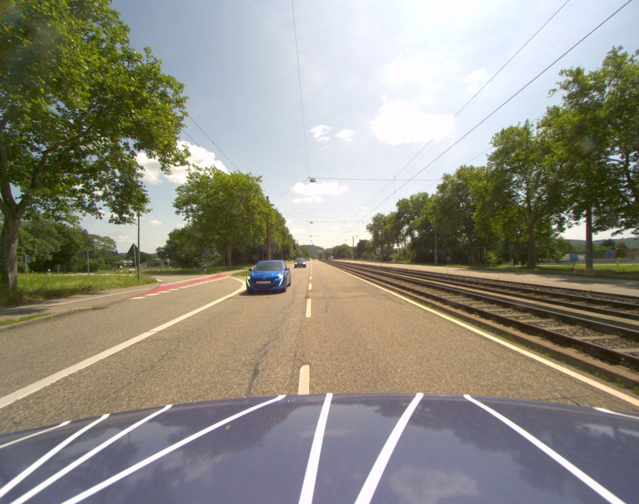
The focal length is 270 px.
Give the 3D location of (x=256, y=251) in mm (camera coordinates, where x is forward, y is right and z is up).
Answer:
(74427, -17080, -27)

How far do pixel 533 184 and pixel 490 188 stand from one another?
386 cm

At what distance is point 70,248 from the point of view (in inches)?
3106

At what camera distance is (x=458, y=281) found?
680 inches

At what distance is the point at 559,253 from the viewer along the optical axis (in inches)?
2871

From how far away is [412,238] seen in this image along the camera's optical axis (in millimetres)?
67922

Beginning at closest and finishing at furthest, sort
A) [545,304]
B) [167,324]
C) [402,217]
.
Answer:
[167,324], [545,304], [402,217]

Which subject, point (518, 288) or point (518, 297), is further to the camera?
point (518, 288)

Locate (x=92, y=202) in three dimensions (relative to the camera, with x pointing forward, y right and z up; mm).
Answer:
(15332, -12427, 2672)

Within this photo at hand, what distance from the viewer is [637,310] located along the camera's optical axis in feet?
24.6

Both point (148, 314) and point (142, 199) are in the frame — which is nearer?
point (148, 314)

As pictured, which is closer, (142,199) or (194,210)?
(142,199)

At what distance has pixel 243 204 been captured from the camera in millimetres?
36882

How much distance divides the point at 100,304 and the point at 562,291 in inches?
789

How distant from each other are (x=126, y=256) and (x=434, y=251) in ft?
180

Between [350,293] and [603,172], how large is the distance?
2281 cm

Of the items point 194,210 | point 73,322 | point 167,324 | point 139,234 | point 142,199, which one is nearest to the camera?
point 167,324

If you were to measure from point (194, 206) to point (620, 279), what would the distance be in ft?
143

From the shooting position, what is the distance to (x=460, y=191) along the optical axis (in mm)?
48493

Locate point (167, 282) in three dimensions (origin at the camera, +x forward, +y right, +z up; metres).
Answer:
(21.18, -11.70, -2.36)

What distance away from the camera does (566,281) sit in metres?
17.2

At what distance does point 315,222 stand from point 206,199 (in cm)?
1952

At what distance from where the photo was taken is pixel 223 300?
11041mm
